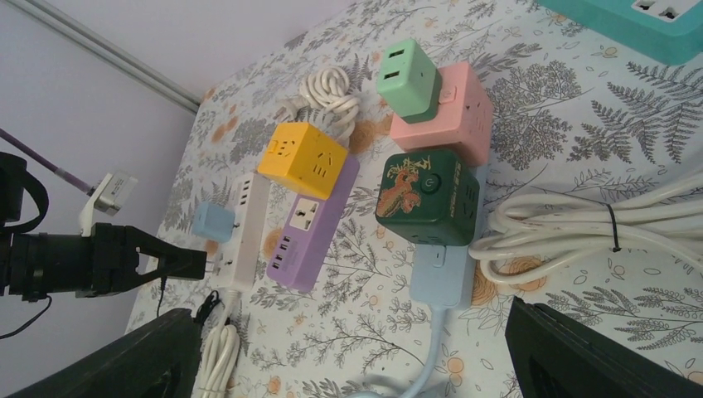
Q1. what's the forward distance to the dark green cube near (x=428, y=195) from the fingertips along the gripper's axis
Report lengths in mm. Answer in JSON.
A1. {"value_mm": 148}

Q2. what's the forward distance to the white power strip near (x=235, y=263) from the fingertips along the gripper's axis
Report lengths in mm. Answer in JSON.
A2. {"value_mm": 287}

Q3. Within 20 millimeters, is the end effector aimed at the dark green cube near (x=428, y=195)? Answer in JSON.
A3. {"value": false}

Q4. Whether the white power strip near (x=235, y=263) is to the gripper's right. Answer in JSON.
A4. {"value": false}

